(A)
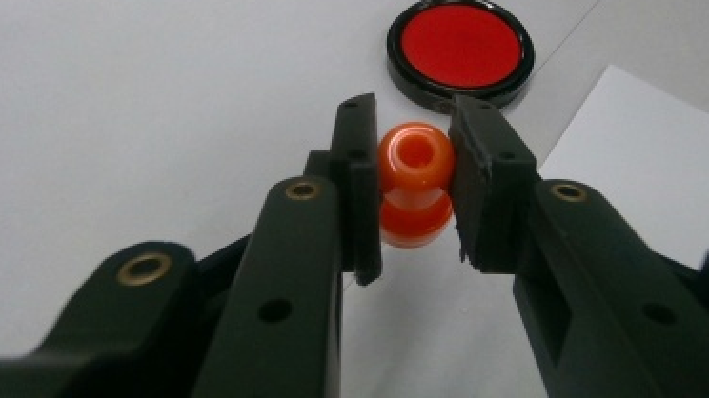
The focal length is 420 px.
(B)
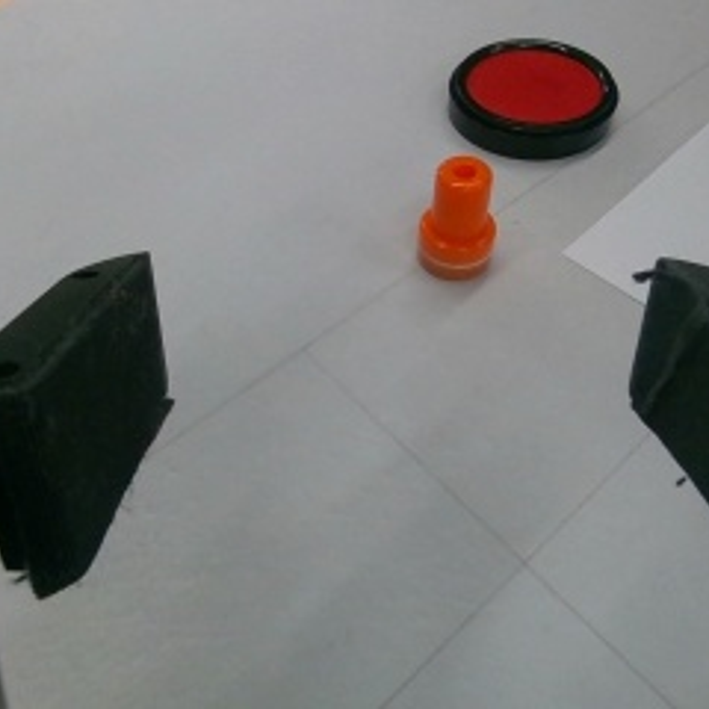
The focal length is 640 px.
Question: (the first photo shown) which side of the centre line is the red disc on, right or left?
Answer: right

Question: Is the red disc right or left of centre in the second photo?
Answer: right

